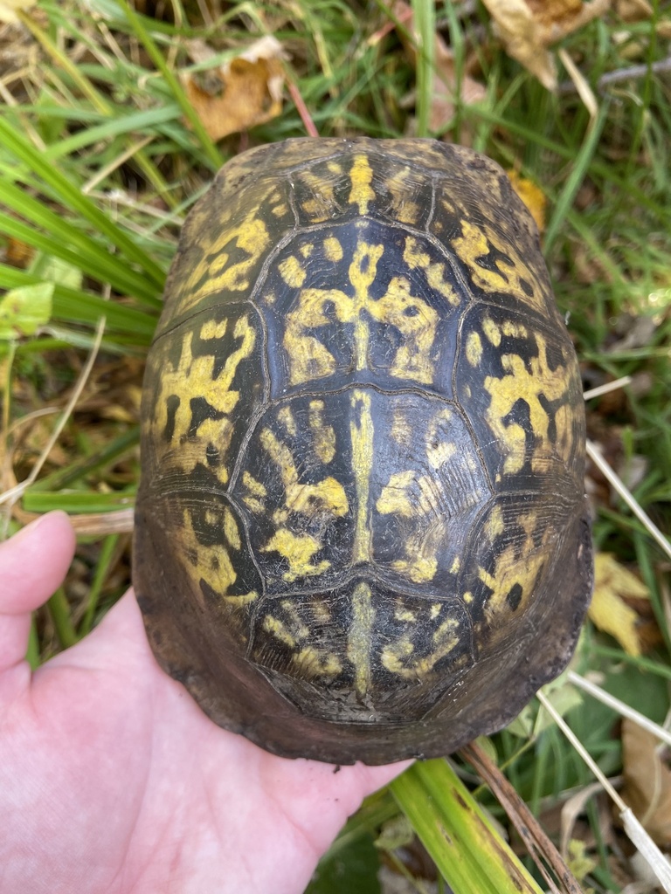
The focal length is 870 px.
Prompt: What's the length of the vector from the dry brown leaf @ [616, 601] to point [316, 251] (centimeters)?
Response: 15.0 centimeters.

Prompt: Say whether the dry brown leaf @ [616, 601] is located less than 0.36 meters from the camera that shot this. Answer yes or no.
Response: Yes.

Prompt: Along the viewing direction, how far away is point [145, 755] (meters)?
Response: 0.221 meters.

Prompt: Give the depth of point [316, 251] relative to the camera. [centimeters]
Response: 18.4 centimeters.

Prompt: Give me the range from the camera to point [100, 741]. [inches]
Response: 8.3 inches.

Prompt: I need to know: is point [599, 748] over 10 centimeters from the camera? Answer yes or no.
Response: Yes.

